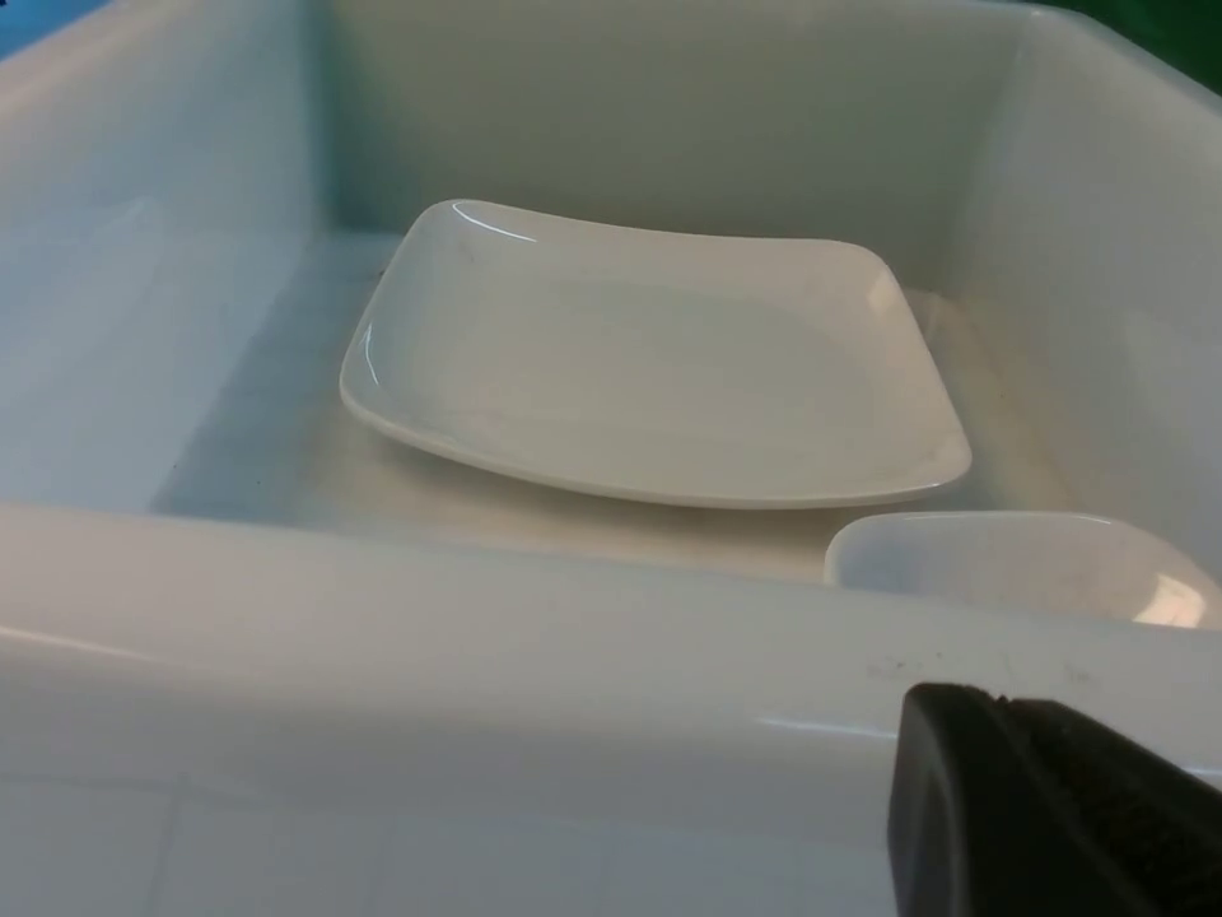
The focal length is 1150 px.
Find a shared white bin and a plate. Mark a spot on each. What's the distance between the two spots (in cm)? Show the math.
Shared white bin: pixel (127, 708), depth ~ 12.3 cm
Plate: pixel (658, 367), depth ~ 46.8 cm
Gap in the image plane ~ 10.9 cm
Depth gap = 46.8 - 12.3 = 34.5 cm
Straight-line distance = sqrt(gap in the image plane**2 + depth gap**2) = sqrt(10.9**2 + 34.5**2) = 36.2 cm
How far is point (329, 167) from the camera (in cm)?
54.9
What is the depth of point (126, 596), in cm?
12.6
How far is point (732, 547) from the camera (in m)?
0.381
